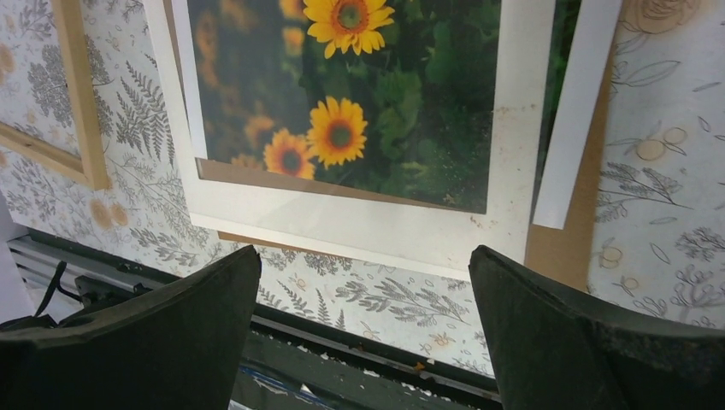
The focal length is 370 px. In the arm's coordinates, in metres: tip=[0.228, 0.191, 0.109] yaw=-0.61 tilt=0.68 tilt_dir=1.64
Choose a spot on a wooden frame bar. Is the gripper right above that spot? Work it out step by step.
Wooden frame bar: pixel (84, 168)
Spot straight below the gripper: (440, 185)
Gap right in the image ≈ -0.389 m
Gap up in the image ≈ -0.027 m (measured parallel to the ground, though from here the point appears above the landing spot)
Image right, in the arm's axes = (cos(yaw), sin(yaw)) = (cos(-0.61), sin(-0.61)) = (0.820, -0.573)
Image up, in the arm's axes = (-sin(yaw), cos(yaw)) = (0.573, 0.820)
Move = gap right × image right + gap up × image up = -0.389 × (0.820, -0.573) + (-0.027) × (0.573, 0.820) = (-0.334, 0.201) m
New position = tip + move = (0.228, 0.191) + (-0.334, 0.201) = (-0.106, 0.392) m
Length of the move = √((-0.334)² + 0.201²) = 0.390 m
Lined up (within 0.02 m)? 0.390 ≥ 0.02, so no
